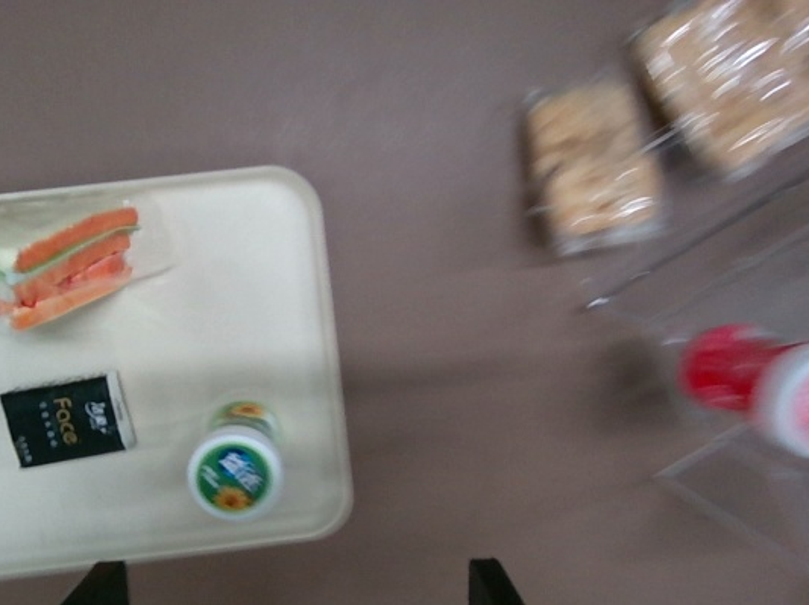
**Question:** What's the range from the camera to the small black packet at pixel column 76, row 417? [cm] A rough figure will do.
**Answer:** 38 centimetres.

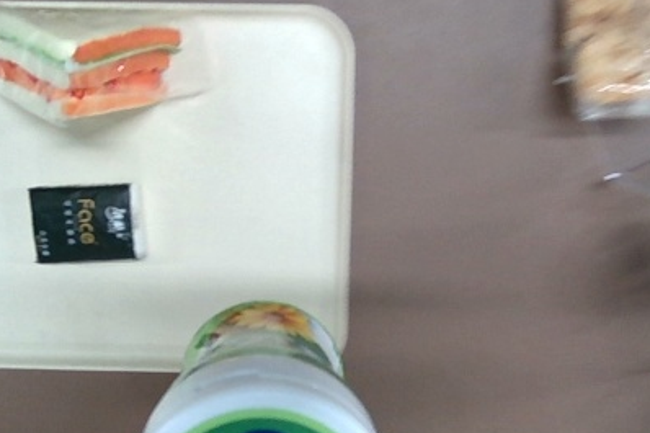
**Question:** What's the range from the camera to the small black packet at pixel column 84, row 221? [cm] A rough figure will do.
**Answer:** 43 centimetres.

